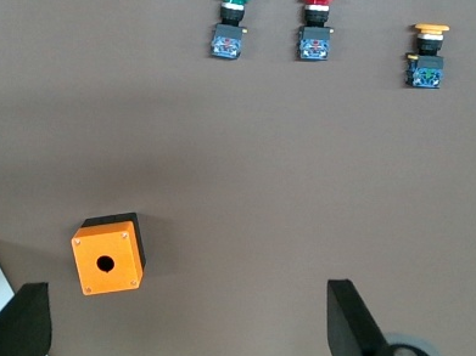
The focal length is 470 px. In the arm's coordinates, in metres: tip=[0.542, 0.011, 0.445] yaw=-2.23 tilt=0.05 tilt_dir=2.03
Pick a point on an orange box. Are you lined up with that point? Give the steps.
Orange box: pixel (107, 244)
Going straight down, the gripper lands at: (215, 107)
Gap right in the picture ≈ -0.135 m
Gap up in the picture ≈ -0.162 m
Picture right, in the arm's axes = (cos(yaw), sin(yaw)) = (cos(-2.23), sin(-2.23)) = (-0.612, -0.790)
Picture up, in the arm's axes = (-sin(yaw), cos(yaw)) = (0.790, -0.612)
Move = gap right * picture right + gap up * picture up = -0.135 * (-0.612, -0.790) + (-0.162) * (0.790, -0.612) = (-0.045, 0.206) m
Target = tip + move = (0.542, 0.011) + (-0.045, 0.206) = (0.497, 0.217) m
Distance to move = sqrt((-0.045)^2 + 0.206^2) = 0.211 m
Lined up (within 0.02 m)? 0.211 >= 0.02, so no
